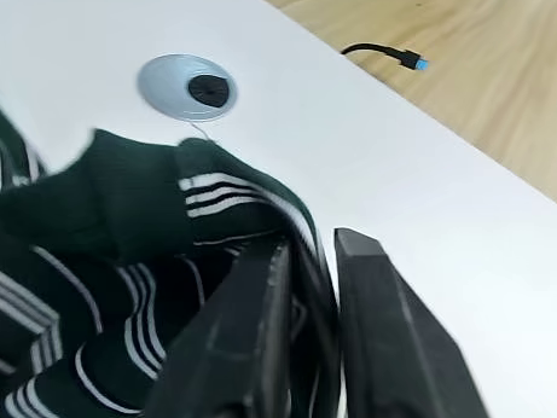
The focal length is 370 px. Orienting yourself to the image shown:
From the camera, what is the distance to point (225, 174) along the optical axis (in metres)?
0.093

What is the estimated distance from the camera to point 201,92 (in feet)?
0.862

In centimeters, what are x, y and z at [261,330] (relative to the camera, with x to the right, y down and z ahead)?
(-0.3, 2.1, 6.2)

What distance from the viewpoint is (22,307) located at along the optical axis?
5.90 inches

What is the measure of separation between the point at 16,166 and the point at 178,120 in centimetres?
9.1

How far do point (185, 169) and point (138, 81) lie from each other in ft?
0.609

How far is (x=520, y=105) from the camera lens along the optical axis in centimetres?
40.7

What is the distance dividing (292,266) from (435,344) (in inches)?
1.42

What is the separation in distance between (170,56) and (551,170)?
0.363 meters

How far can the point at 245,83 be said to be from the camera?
0.283m

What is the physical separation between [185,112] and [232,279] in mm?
197

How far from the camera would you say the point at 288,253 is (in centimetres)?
8.4

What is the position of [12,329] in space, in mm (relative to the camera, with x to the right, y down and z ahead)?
(-103, 47, 148)

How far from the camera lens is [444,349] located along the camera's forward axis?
2.31 inches

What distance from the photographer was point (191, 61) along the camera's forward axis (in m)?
0.280

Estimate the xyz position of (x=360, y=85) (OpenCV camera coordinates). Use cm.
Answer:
(7.4, -11.0, 33.1)

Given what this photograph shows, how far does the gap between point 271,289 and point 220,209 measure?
3.2 cm

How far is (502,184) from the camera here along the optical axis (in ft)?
1.003
